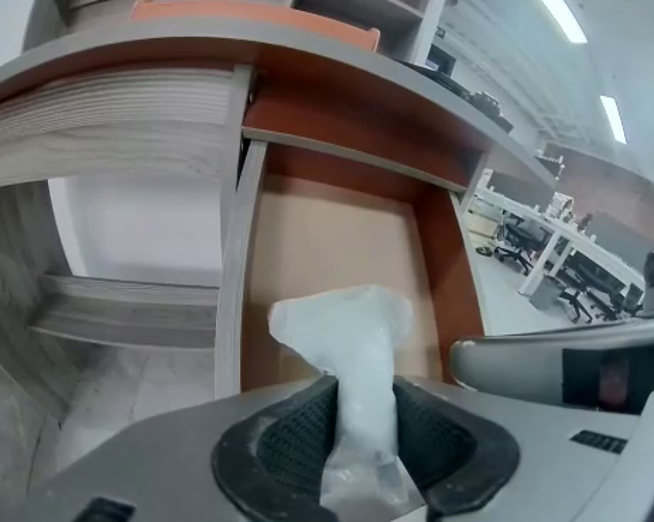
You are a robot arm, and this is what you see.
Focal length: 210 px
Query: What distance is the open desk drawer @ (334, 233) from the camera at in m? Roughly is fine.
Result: 0.20
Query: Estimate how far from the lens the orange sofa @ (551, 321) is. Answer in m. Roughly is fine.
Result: orange sofa not found
